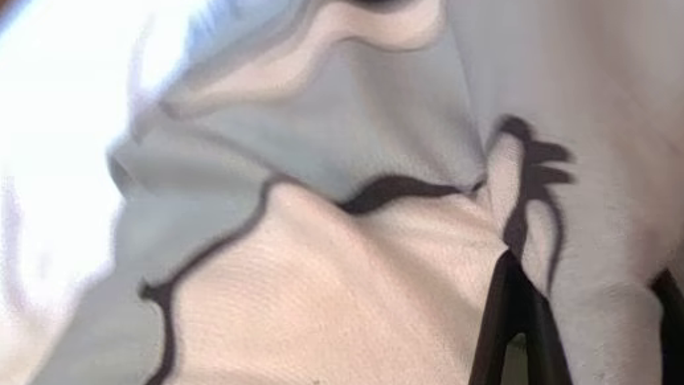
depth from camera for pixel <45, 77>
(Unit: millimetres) It's roughly 604mm from the lens.
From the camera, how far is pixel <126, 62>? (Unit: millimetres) The camera is 586mm from pixel <126, 62>.
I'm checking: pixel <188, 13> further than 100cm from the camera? No
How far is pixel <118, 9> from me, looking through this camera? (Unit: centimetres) Looks like 62.3cm.
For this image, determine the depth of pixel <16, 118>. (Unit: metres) 0.587m, roughly.
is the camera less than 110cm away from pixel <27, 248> Yes
